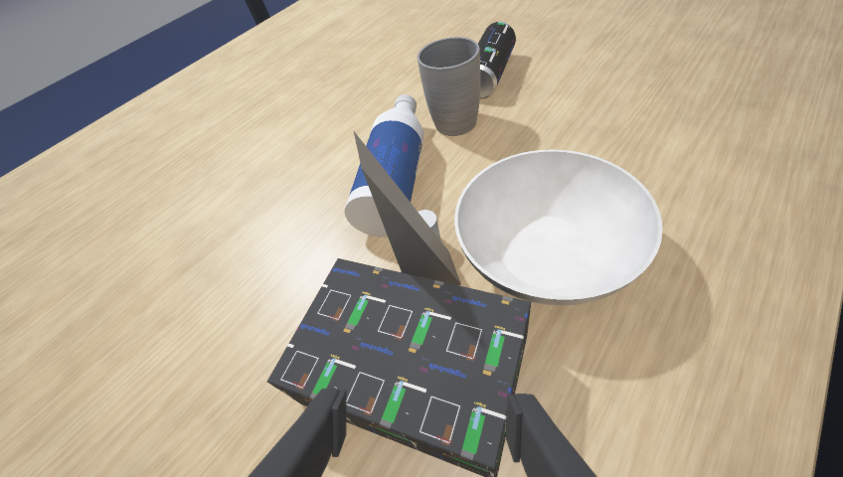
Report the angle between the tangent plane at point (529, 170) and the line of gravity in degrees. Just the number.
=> 26
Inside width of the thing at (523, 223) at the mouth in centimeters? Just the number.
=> 17
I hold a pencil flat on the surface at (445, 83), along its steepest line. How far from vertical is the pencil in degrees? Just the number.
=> 1
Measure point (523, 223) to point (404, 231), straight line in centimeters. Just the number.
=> 16
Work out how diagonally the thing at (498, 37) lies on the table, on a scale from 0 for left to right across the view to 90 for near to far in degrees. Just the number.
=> 70
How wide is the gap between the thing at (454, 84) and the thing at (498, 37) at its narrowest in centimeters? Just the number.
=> 2
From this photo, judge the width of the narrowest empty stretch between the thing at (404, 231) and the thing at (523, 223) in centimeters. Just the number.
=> 2
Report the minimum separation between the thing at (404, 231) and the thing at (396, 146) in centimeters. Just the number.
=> 3
